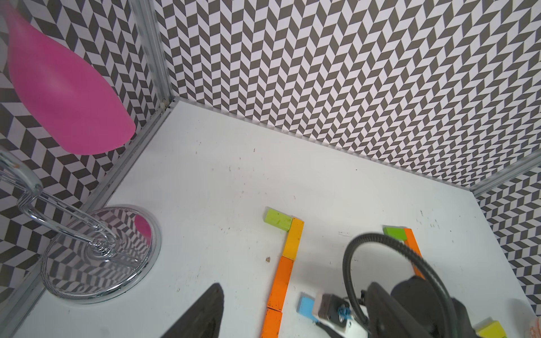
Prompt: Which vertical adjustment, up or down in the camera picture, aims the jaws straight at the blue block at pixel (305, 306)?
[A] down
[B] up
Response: [A]

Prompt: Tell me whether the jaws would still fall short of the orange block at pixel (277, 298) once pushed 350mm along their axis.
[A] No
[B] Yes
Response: [A]

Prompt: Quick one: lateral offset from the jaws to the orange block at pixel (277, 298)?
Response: left: 18mm

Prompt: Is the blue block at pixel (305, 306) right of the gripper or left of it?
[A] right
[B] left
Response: [A]

